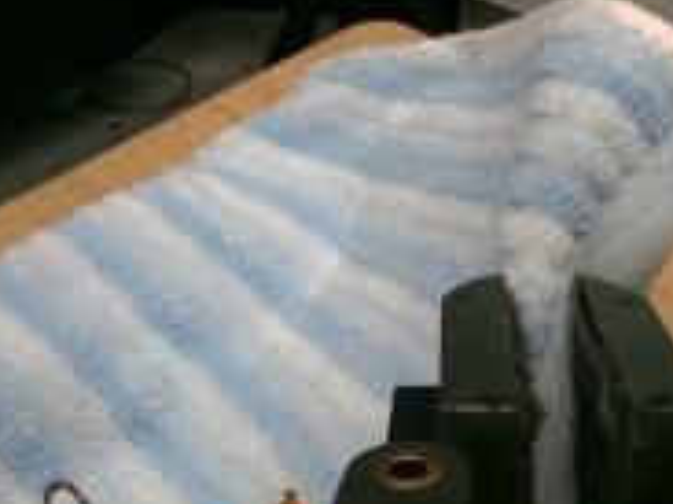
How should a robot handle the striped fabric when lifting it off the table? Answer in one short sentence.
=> Pinch it firmly by an edge or fold and lift slowly so it doesn't slip or snag.
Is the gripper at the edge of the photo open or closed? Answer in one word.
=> Open
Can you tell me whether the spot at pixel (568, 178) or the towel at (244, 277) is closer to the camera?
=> The spot at pixel (568, 178).
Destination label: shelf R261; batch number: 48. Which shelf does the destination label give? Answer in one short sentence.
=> The destination label gives shelf R261.
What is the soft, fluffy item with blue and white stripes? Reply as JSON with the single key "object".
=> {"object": "towel"}
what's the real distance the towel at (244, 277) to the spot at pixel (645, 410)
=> 0.109 m.
